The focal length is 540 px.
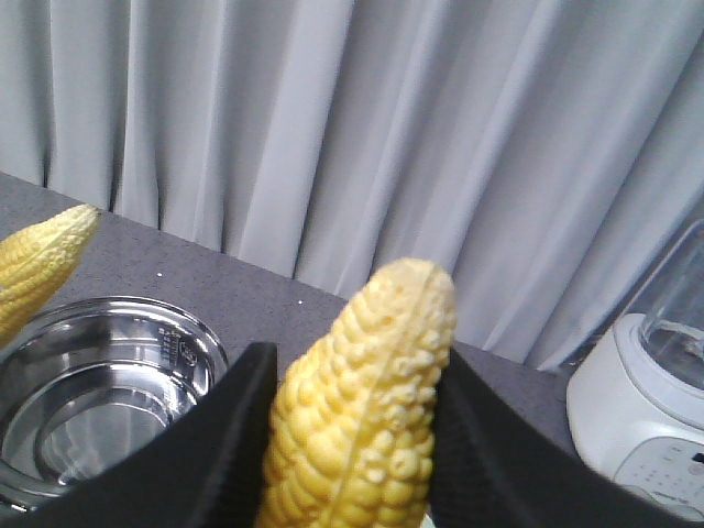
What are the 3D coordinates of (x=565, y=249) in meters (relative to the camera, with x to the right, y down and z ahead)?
(0.292, 0.004, 0.761)

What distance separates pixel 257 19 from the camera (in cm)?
71.8

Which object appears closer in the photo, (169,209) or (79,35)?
(79,35)

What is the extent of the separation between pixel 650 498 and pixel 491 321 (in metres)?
0.31

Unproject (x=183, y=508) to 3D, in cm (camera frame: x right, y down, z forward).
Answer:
(-1.9, 2.9, 6.2)

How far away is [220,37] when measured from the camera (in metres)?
0.71

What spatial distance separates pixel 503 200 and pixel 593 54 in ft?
0.71

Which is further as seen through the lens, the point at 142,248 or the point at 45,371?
the point at 142,248

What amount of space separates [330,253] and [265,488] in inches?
31.44

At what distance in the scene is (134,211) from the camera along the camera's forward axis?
0.94 meters

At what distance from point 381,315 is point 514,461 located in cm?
3.6

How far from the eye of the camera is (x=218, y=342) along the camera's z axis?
1.957ft

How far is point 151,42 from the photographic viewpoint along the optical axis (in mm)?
761

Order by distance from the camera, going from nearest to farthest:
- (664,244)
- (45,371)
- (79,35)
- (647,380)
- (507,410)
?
(507,410) < (45,371) < (647,380) < (664,244) < (79,35)

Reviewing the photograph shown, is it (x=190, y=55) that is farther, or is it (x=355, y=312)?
(x=190, y=55)

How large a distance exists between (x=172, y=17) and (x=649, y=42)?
602mm

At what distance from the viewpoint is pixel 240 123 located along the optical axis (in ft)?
2.66

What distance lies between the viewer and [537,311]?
83.0 centimetres

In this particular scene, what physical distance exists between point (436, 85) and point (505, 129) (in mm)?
111

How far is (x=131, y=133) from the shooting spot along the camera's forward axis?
2.754ft

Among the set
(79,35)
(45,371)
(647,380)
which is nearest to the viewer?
(45,371)

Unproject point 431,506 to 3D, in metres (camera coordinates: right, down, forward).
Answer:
(0.014, 0.047, 0.099)

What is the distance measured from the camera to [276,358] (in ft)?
0.37
